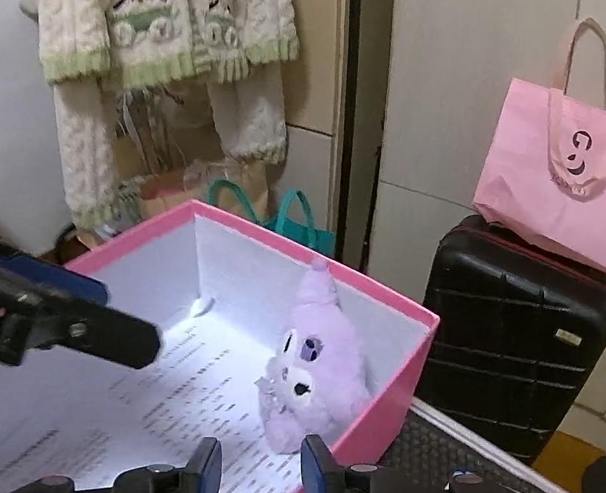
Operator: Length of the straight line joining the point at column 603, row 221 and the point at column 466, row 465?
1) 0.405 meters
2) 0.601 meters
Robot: 2) 0.601 meters
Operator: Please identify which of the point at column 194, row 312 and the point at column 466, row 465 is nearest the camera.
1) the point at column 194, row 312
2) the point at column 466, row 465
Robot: 2) the point at column 466, row 465
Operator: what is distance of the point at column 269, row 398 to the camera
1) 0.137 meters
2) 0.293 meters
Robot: 2) 0.293 meters
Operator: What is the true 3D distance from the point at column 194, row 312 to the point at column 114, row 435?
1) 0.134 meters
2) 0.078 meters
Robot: 1) 0.134 meters
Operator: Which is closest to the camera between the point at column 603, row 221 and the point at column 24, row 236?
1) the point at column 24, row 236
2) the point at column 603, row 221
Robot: 2) the point at column 603, row 221
